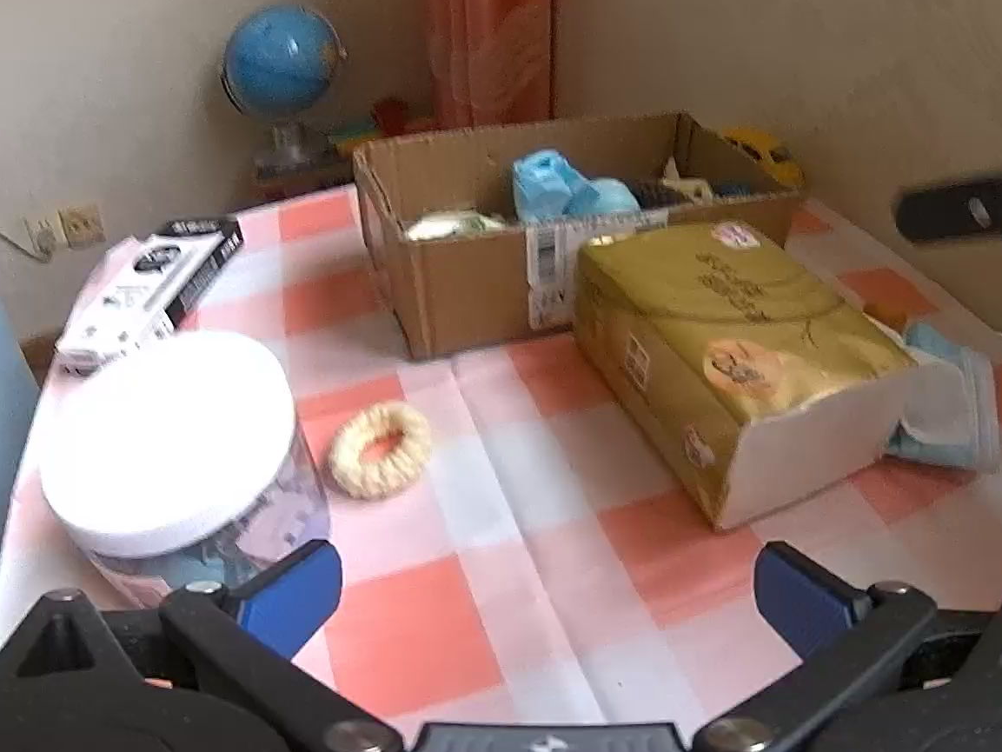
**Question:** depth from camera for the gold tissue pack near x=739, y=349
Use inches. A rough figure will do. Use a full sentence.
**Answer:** The depth of the gold tissue pack near x=739, y=349 is 9 in.

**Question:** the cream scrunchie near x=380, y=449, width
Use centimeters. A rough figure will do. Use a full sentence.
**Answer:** To grasp the cream scrunchie near x=380, y=449, the gripper must open about 5 cm.

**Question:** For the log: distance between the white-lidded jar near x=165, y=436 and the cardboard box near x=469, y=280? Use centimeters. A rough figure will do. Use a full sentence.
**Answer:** From the white-lidded jar near x=165, y=436 to the cardboard box near x=469, y=280 it is 16 cm.

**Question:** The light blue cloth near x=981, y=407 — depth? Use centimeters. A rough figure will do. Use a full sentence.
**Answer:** Measured from the camera, the light blue cloth near x=981, y=407 is 26 cm away.

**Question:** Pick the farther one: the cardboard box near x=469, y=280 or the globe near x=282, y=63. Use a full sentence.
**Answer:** Of the cardboard box near x=469, y=280 and the globe near x=282, y=63, the one sitting further away is the globe.

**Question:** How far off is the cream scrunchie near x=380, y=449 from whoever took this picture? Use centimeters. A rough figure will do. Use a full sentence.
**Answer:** The camera sees the cream scrunchie near x=380, y=449 at a depth of 28 cm.

